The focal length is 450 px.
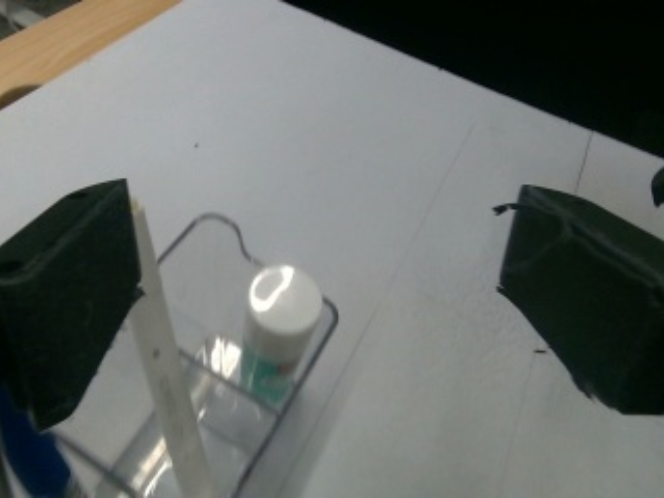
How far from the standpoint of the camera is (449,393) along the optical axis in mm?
249

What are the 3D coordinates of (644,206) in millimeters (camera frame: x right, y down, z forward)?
(243, -33, 374)

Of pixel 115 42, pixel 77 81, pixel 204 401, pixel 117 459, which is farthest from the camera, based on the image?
pixel 115 42

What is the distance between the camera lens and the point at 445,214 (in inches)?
12.87

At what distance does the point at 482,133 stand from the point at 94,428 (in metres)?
0.354

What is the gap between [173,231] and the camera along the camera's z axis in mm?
274

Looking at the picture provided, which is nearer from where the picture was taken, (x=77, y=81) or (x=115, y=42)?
(x=77, y=81)

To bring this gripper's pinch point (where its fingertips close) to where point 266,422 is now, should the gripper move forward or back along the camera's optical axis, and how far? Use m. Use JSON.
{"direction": "forward", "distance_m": 0.112}

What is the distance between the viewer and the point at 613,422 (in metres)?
0.260

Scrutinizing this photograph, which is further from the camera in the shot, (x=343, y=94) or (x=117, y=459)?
(x=343, y=94)

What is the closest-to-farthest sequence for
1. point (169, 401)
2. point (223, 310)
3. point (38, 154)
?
point (169, 401) → point (223, 310) → point (38, 154)

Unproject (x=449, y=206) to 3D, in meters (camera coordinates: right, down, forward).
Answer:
(0.083, -0.031, 0.333)

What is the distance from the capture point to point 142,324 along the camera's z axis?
0.423 ft

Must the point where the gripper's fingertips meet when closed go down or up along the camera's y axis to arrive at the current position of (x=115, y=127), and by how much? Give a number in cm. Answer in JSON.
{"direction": "up", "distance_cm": 8.5}

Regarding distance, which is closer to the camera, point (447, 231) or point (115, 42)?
point (447, 231)

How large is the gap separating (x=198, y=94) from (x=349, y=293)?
0.209 m

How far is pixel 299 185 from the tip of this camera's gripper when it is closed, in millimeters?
214

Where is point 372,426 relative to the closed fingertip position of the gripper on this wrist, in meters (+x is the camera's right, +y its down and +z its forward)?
(0.025, 0.094, 0.122)

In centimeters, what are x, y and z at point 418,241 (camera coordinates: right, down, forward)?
(5.7, -0.5, 30.7)

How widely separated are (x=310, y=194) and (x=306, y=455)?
0.169 m

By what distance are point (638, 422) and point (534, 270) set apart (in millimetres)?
232

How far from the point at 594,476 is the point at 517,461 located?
4.0 cm

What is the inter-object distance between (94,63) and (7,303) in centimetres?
36.8

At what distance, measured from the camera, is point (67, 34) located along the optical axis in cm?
40.1

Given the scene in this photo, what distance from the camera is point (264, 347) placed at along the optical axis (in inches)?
5.94

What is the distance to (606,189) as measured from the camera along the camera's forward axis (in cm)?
37.9

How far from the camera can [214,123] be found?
1.107ft
